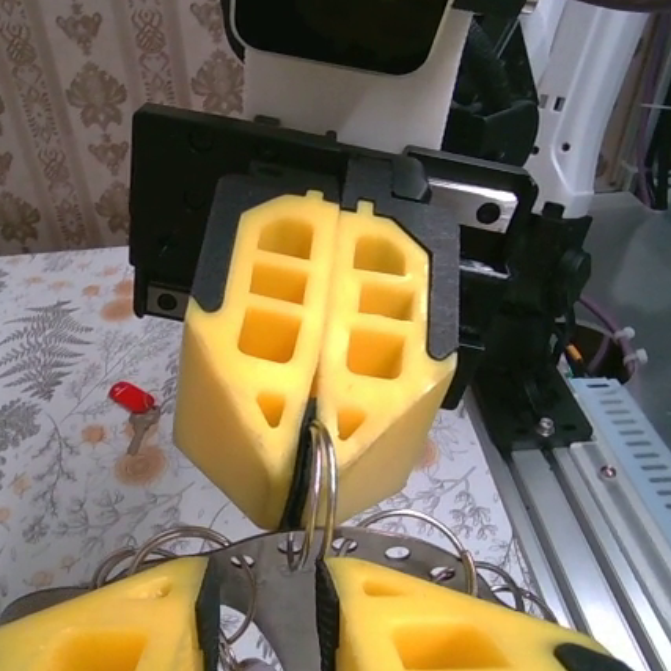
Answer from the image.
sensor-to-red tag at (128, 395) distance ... 20 in
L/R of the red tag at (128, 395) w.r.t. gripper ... Left
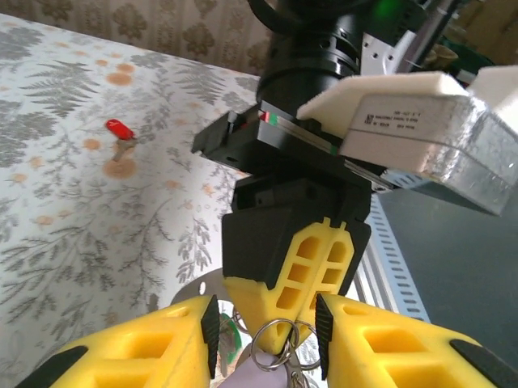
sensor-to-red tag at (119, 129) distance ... 17 in
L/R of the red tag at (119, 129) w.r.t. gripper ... Left
